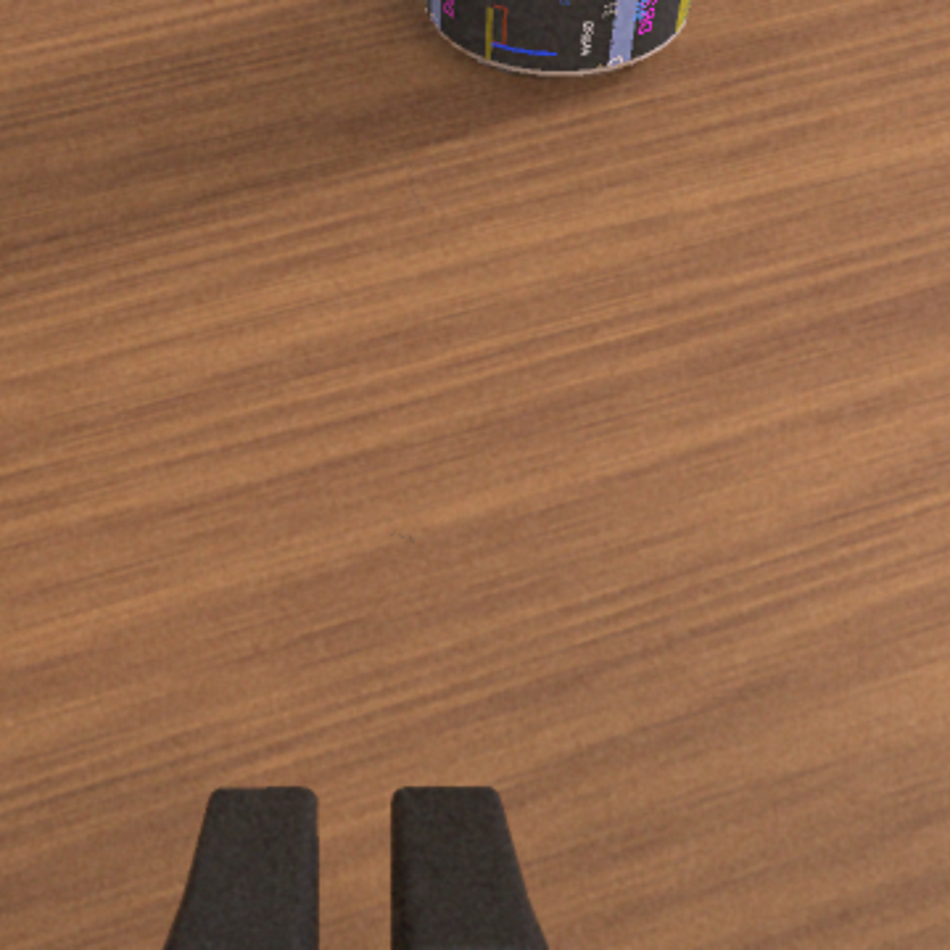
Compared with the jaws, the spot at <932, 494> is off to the right.
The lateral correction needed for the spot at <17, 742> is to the left.
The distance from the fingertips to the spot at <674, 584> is 8.3 cm.
